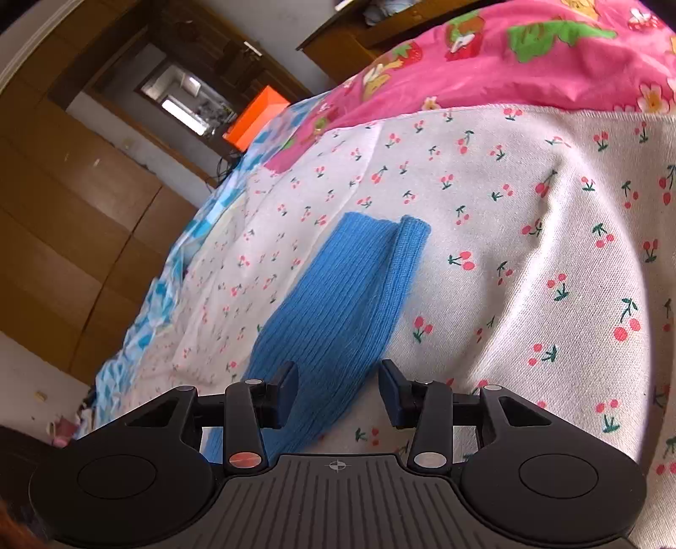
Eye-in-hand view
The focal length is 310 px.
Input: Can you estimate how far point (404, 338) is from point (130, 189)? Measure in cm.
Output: ~234.1 cm
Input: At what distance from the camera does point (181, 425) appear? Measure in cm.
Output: ~6.5 cm
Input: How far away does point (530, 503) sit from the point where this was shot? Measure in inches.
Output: ~1.5 in
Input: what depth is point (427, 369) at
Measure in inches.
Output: ~5.7 in
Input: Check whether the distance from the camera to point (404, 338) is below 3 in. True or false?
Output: false
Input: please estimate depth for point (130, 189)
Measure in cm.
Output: ~179.4 cm
